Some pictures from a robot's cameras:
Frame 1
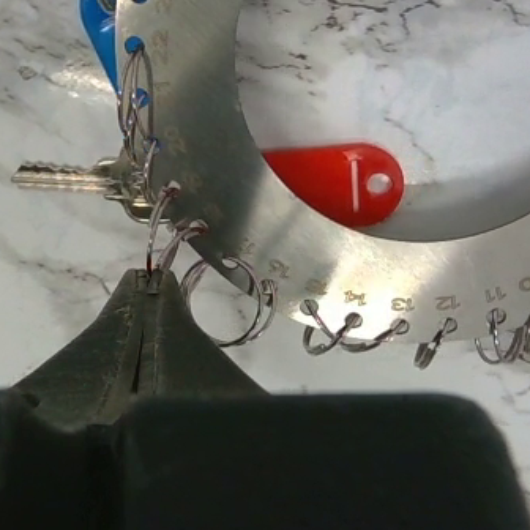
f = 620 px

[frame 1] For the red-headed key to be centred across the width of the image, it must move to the left.
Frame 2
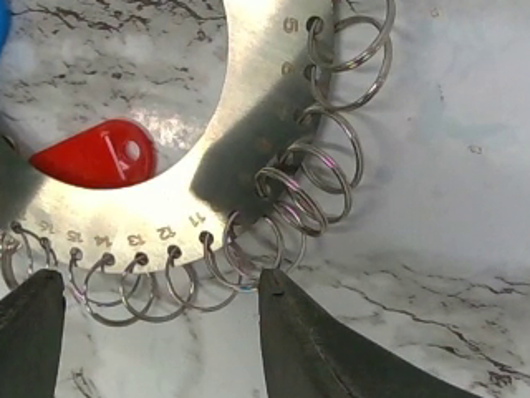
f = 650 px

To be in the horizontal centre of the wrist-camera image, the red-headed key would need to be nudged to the right.
